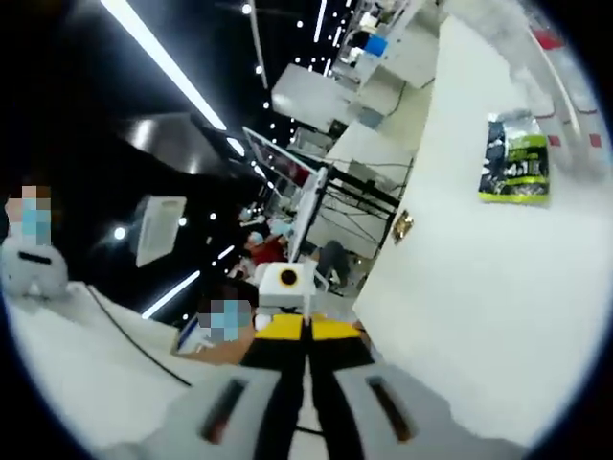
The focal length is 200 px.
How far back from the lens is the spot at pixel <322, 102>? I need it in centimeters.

376.8

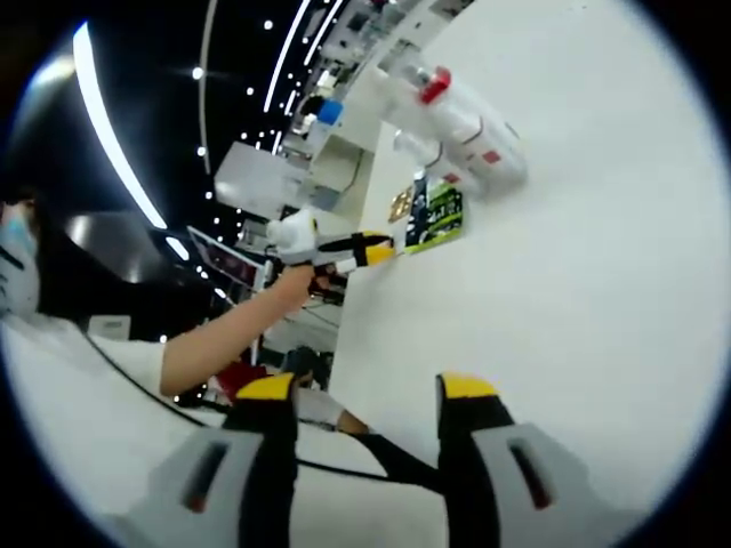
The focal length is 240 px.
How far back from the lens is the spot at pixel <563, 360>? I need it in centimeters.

12.5

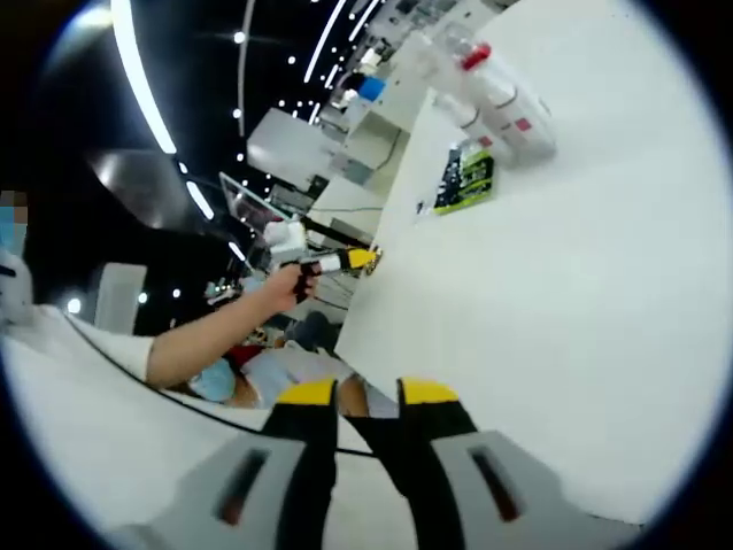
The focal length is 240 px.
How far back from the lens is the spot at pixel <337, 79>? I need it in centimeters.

427.9

